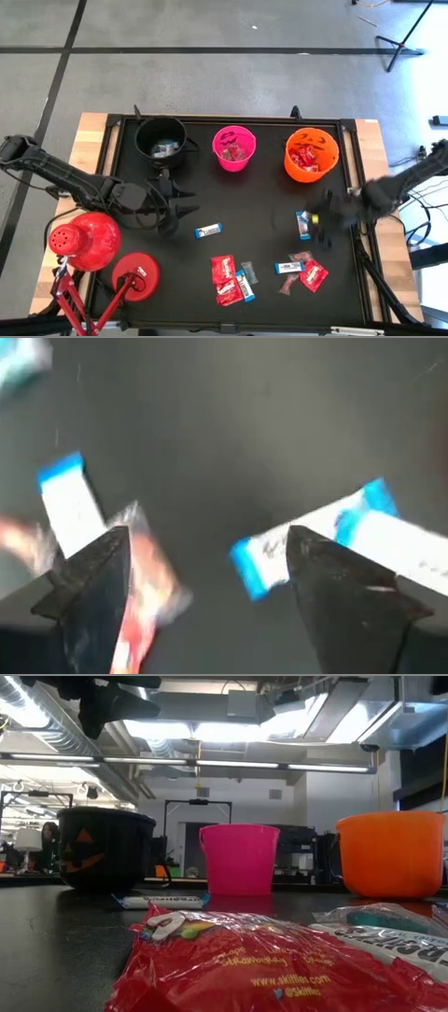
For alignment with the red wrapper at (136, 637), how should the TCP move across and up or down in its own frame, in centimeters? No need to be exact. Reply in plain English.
Shift it 4 cm left and 13 cm down.
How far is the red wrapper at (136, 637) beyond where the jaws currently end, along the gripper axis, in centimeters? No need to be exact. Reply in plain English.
Around 10 cm forward.
